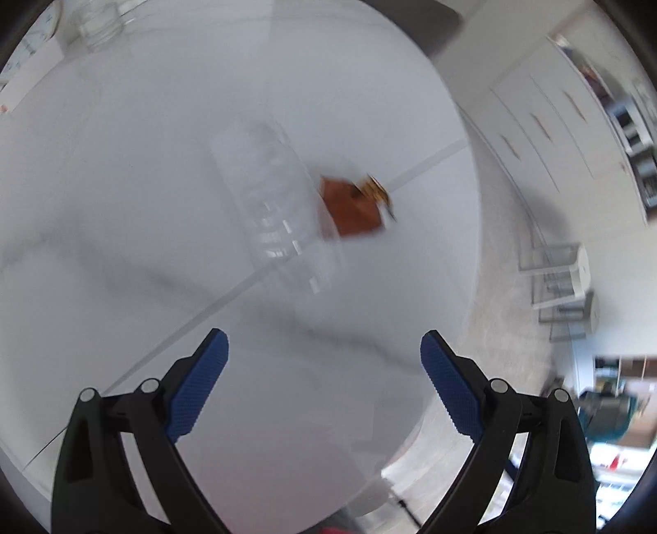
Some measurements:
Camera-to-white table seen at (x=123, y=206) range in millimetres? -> approx. 171mm
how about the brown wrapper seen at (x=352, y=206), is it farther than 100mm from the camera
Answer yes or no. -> yes
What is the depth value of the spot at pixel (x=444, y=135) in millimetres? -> approx. 262mm
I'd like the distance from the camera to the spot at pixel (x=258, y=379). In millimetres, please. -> approx. 181mm
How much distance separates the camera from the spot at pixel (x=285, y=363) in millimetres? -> approx. 187mm
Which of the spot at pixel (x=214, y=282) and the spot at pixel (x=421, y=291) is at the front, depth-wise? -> the spot at pixel (x=214, y=282)
